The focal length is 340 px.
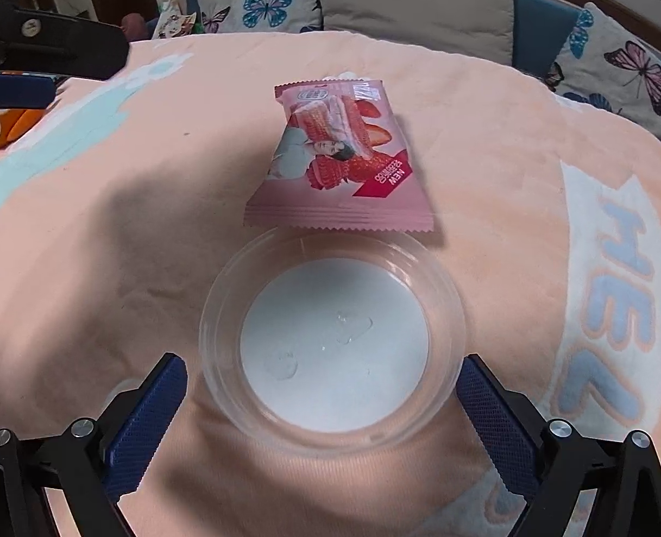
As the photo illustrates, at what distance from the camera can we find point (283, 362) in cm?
12.3

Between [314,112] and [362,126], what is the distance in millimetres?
24

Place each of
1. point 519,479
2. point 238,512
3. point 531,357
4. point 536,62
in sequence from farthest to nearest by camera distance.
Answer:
point 536,62 → point 531,357 → point 238,512 → point 519,479

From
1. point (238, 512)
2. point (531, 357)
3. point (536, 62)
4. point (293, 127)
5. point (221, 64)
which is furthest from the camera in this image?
point (536, 62)

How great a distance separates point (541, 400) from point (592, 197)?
14.3 cm

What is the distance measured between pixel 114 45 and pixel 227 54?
303 mm

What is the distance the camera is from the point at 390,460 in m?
0.101

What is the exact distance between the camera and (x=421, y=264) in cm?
14.3

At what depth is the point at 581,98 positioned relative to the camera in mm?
590

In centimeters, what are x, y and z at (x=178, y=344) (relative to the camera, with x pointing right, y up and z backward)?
(-6.4, -3.2, -12.8)

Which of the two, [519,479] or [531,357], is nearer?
[519,479]

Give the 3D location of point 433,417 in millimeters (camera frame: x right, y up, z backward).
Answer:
(37, -54, -108)

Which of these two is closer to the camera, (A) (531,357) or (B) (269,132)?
(A) (531,357)

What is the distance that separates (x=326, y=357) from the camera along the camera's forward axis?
0.123 metres

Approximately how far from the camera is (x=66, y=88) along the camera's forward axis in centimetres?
37.1

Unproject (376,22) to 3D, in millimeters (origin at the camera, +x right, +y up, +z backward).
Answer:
(135, 698, -759)

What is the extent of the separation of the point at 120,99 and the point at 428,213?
357 mm

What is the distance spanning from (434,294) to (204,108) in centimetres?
22.8

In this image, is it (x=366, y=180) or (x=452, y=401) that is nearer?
(x=452, y=401)

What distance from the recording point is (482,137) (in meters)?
0.194

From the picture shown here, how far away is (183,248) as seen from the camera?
0.514ft

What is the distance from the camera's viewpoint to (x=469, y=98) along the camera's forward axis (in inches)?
8.82

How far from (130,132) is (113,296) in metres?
0.172
